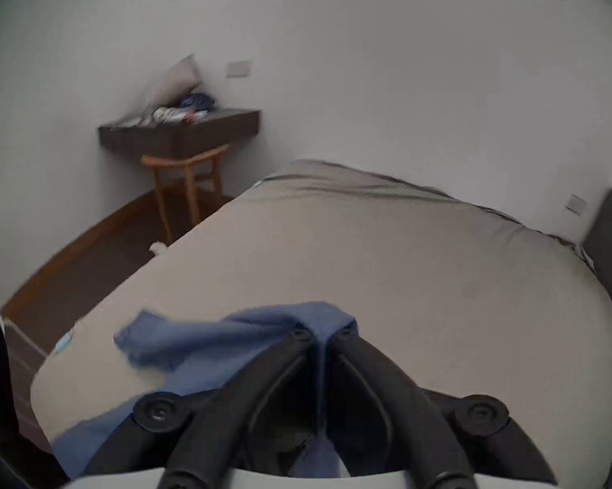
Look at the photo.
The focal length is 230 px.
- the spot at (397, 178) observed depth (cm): 108.7
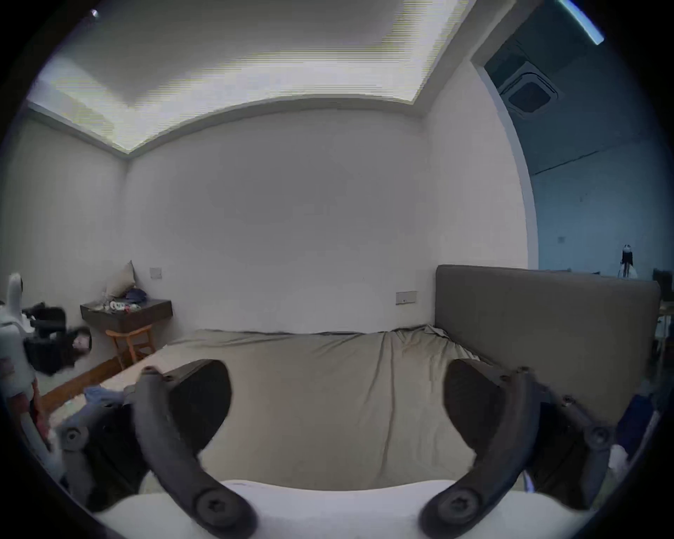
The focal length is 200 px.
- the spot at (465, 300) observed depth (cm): 105.1
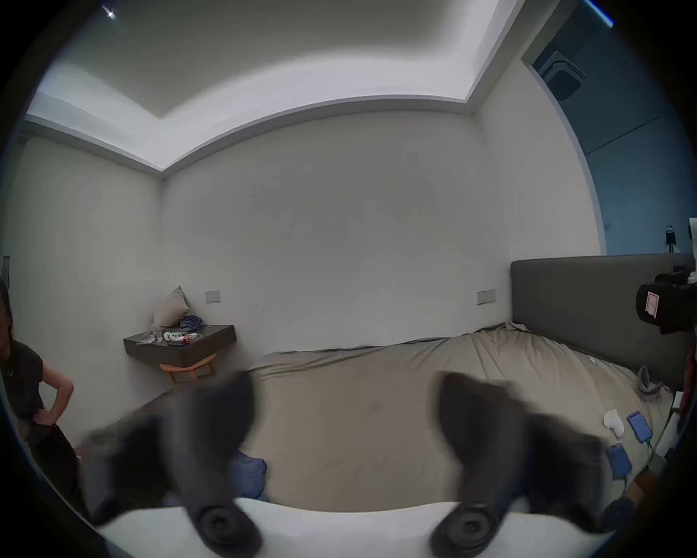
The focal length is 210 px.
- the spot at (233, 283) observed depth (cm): 148.6
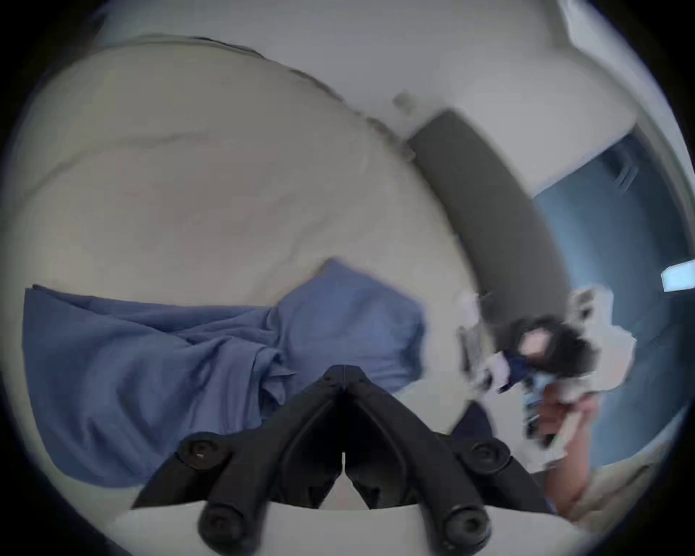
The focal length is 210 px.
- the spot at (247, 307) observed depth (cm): 17.9
